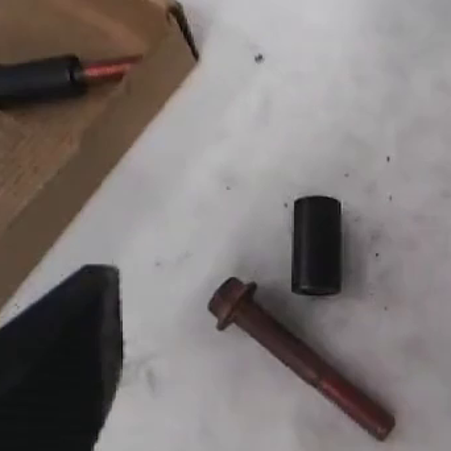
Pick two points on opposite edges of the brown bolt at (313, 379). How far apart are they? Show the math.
Real size: about 6.8 cm
Opposite edges: (218, 289), (371, 434)
Size in the image = sqrt((371 - 218)^2 + (434 - 289)^2) = 211 px
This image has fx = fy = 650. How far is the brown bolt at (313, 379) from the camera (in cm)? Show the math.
Distance from the camera = focal length * real size / size in the image = 650 * 6.8 / 211 = 20.9 cm
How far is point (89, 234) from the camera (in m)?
0.255
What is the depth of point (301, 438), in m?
0.216
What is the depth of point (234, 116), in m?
0.268
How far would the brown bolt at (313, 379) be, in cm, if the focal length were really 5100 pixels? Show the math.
Distance from the camera = focal length * real size / size in the image = 5100 * 6.8 / 211 = 164.4 cm
